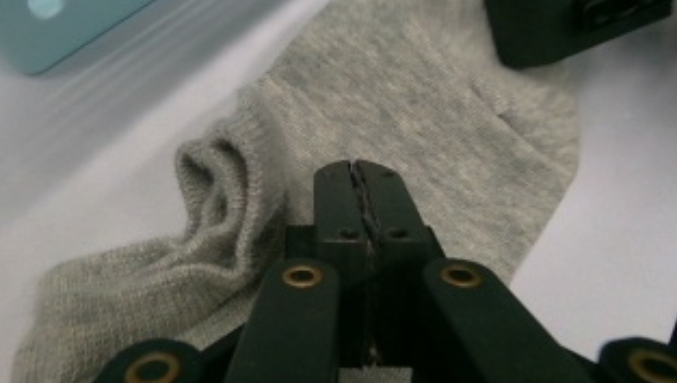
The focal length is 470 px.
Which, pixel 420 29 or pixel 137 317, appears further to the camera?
pixel 420 29

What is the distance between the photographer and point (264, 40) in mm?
138

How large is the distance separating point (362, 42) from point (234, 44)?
0.127 feet

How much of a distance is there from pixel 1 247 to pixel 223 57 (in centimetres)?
7.4

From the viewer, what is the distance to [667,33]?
0.17 meters

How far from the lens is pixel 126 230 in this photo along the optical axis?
107 mm

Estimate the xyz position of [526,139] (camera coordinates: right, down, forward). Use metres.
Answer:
(0.052, -0.015, 0.134)

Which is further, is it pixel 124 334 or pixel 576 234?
pixel 576 234

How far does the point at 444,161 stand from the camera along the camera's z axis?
11.6 cm

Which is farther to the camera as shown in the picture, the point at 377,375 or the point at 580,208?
the point at 580,208

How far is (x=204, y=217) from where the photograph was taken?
9.4 centimetres

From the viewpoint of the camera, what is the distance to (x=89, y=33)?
0.12 metres

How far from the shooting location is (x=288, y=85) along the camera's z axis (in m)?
0.12

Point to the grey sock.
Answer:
[429,100]

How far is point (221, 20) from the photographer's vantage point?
0.14m

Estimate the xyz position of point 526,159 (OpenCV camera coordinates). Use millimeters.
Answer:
(51, -9, 132)

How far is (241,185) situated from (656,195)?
0.388ft

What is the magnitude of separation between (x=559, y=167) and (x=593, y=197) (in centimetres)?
1.3
